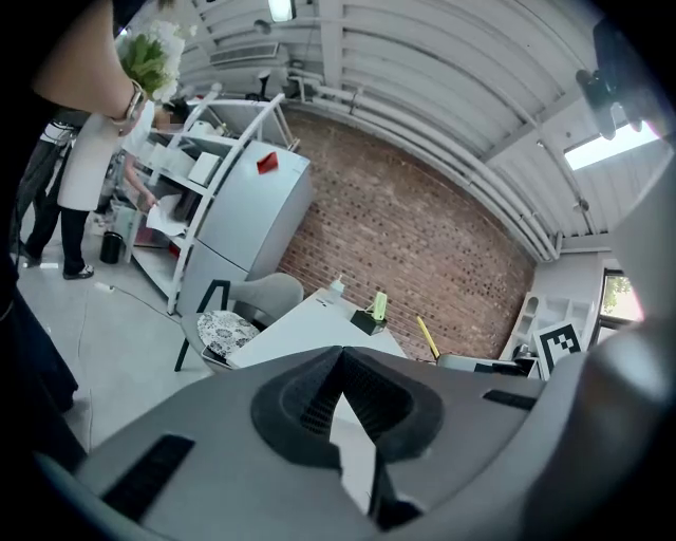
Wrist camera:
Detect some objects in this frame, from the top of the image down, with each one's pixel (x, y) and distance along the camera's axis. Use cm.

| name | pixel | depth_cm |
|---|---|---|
| white refrigerator | [252, 220] | 93.9 |
| grey chair | [276, 295] | 92.2 |
| patterned cushion | [224, 333] | 63.4 |

